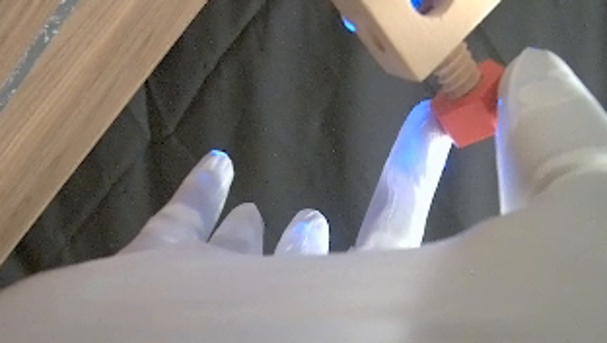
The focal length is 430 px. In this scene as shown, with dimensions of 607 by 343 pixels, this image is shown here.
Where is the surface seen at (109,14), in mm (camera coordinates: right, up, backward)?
(-159, 116, -378)

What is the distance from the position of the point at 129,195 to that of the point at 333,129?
29.3cm

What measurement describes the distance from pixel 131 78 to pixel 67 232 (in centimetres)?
23.5

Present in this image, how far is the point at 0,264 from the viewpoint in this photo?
1.942 ft

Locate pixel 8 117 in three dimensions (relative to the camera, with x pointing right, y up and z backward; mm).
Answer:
(-231, 36, -353)

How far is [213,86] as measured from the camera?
0.58 m

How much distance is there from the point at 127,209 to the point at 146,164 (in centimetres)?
6.6

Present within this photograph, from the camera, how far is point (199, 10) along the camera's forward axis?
559 mm

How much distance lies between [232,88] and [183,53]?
0.07m

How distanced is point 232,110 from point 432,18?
488mm

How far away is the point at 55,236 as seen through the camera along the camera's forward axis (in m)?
0.61

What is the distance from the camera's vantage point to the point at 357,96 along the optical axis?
59.3cm

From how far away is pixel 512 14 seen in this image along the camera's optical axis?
0.60 metres

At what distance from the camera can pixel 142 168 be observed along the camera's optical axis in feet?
1.96

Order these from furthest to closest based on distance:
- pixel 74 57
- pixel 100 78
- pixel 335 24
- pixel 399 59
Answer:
pixel 335 24
pixel 100 78
pixel 74 57
pixel 399 59

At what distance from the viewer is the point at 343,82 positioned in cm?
59.0

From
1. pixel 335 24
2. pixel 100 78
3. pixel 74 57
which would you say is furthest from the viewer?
pixel 335 24

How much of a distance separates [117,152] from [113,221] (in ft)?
0.29

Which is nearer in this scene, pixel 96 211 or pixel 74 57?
pixel 74 57

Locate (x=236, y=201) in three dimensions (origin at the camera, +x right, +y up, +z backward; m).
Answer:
(-0.093, -0.041, -0.605)

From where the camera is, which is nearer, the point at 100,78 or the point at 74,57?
the point at 74,57

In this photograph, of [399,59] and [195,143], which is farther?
[195,143]

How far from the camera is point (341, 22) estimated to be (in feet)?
1.90
